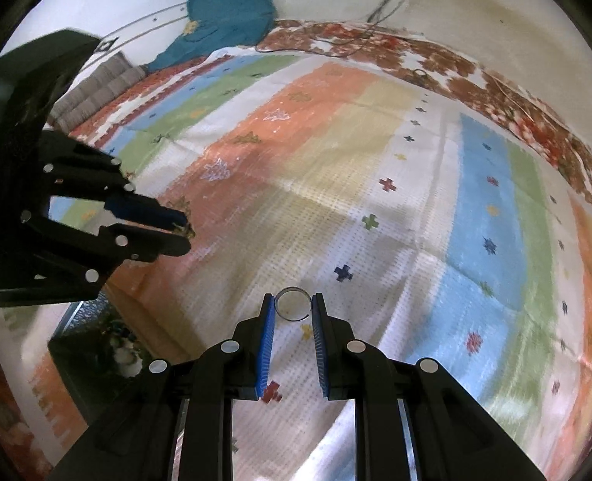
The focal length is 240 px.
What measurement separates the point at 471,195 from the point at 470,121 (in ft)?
0.821

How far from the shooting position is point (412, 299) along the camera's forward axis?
18.1 cm

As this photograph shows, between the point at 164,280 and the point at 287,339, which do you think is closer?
the point at 287,339

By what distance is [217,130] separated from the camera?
0.312 meters

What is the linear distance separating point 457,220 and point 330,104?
260 millimetres

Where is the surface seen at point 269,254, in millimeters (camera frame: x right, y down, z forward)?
(-23, 12, 211)

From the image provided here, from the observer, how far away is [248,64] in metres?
0.468

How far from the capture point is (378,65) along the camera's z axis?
1.472ft

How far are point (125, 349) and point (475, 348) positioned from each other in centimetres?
32.3

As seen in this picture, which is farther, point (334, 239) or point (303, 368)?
point (334, 239)

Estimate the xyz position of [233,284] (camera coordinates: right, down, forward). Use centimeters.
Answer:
(-5.5, 3.8, 20.0)

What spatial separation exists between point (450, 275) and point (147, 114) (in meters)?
0.591

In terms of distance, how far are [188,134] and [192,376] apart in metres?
0.349

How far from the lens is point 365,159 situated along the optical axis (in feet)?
0.869

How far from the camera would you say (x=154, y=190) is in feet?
0.851

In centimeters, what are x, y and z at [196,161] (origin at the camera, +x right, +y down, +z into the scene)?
(-13.1, -10.5, 28.1)

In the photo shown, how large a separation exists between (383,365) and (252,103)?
1.322 feet

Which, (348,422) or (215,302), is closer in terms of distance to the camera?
(348,422)

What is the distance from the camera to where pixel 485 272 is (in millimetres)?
187

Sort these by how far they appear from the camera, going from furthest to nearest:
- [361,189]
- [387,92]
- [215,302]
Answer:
[387,92] > [361,189] > [215,302]

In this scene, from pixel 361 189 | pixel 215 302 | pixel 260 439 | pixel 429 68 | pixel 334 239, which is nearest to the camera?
pixel 260 439

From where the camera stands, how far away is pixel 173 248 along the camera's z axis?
0.132 m

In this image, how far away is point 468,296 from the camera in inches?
6.95
